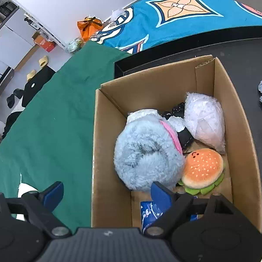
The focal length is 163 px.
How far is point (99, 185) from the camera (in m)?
0.159
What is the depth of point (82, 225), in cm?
26.6
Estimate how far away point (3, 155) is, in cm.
51.3
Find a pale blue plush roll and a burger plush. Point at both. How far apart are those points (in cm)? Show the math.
Pale blue plush roll: at (145, 155), depth ≈ 16.7 cm
Burger plush: at (202, 172), depth ≈ 15.4 cm
Difference in the image plane ≈ 6.8 cm
Depth difference = 16.7 - 15.4 = 1.3 cm
Total distance = sqrt(difference in the image plane^2 + depth difference^2) = sqrt(6.8^2 + 1.3^2) = 6.9 cm
